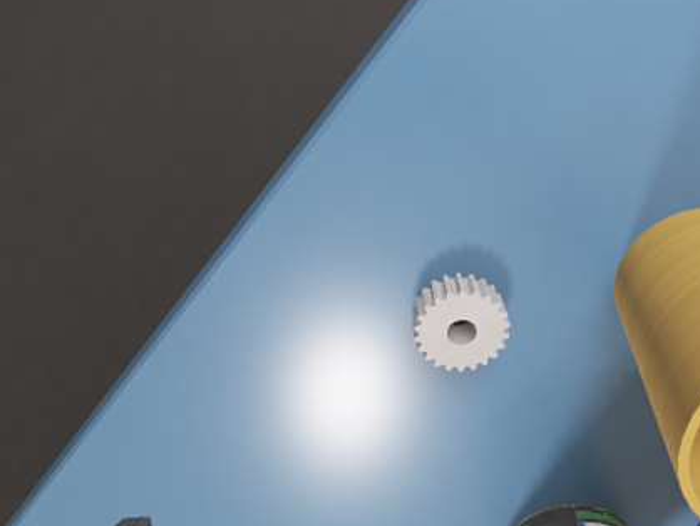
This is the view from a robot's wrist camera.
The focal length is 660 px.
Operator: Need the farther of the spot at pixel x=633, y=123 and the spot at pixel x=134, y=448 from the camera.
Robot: the spot at pixel x=134, y=448
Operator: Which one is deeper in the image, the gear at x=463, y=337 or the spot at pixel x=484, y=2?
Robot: the gear at x=463, y=337
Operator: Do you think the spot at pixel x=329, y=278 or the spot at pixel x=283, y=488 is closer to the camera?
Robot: the spot at pixel x=329, y=278
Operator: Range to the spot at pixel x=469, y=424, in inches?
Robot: 11.9 inches
